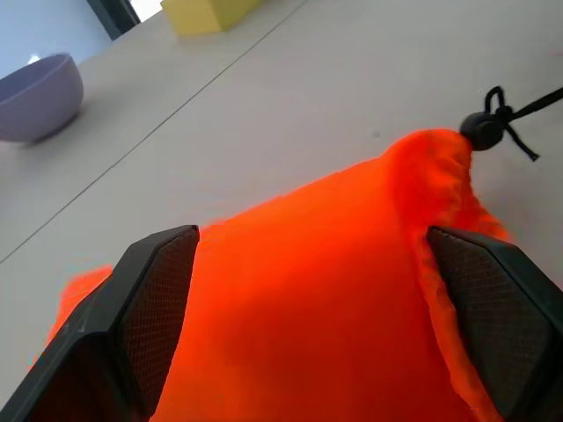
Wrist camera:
How far does the camera sit from pixel 245,67 (centimeters)? Answer in JSON.
Answer:
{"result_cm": 33.1}
Please tell me the depth of pixel 14,137 as seen from the camera. Use centimeters. Answer in JSON.
Answer:
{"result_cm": 36.3}
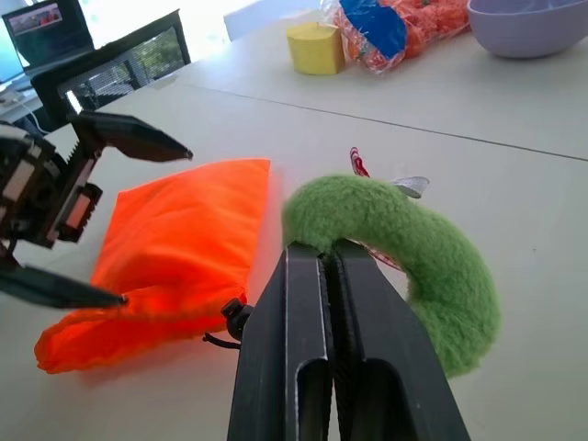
How far does the camera sit from pixel 319,233 (centimeters)? Answer in JSON.
Answer:
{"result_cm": 9.0}
Please tell me the depth of pixel 212,55 as seen from the camera. Use centimeters. Answer in JSON.
Answer:
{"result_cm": 81.6}
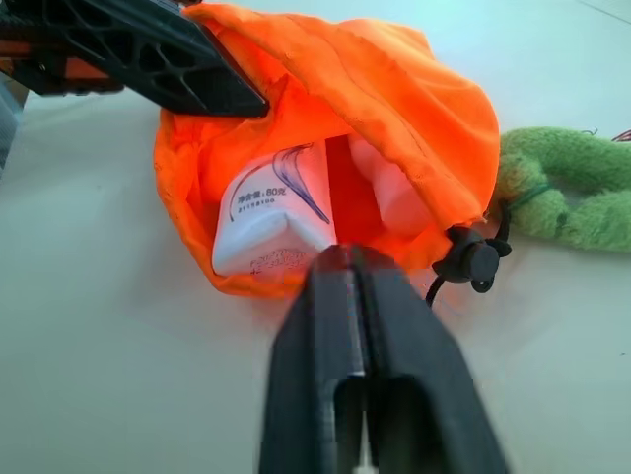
How far does the camera sit from the white tube at 270,212 (centimeters)? Answer in JSON.
Answer:
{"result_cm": 12.0}
Please tell me the depth of pixel 72,85 as seen from the camera. Use centimeters. Answer in JSON.
Answer:
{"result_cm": 14.5}
